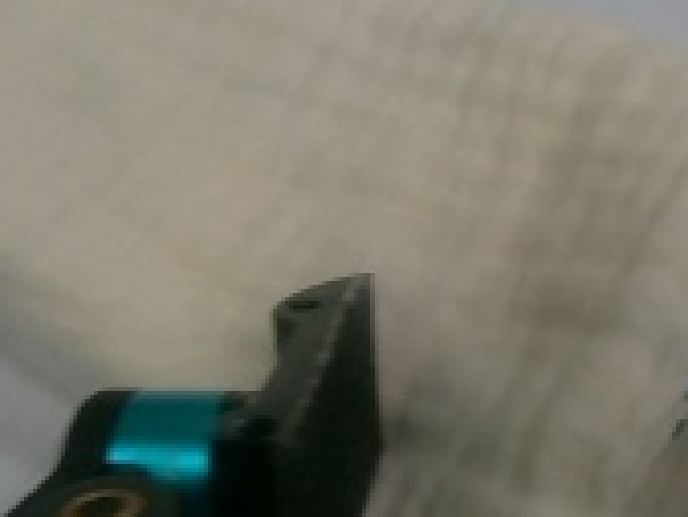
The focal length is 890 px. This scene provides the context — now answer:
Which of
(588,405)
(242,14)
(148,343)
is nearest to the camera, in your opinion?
(588,405)

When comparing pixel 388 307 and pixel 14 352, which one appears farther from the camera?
pixel 14 352

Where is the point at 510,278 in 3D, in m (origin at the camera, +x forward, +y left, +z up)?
(0.093, -0.018, -0.002)

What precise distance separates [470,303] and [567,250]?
12mm

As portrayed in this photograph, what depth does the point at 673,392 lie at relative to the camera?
80mm

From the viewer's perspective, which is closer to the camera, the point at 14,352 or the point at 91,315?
the point at 91,315

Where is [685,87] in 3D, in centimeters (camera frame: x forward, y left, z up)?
(9.5, -3.8, 1.9)

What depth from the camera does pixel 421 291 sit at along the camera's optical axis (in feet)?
0.320

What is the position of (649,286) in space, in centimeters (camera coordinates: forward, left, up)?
(8.5, -3.0, -0.3)

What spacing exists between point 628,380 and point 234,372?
0.141 ft

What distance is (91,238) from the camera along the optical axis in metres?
0.112

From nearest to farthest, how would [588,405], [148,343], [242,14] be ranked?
[588,405]
[148,343]
[242,14]

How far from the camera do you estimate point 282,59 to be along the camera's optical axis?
11.9 cm

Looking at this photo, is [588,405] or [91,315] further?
[91,315]

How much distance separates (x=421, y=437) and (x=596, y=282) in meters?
0.024

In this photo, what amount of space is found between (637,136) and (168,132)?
0.193ft

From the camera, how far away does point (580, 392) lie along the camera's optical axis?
3.26 inches

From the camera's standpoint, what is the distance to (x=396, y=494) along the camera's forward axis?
0.088 m

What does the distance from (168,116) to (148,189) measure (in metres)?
0.011

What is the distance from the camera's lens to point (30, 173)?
120mm

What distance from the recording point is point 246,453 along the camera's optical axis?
6.2cm

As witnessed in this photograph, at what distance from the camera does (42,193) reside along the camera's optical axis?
11.7 centimetres
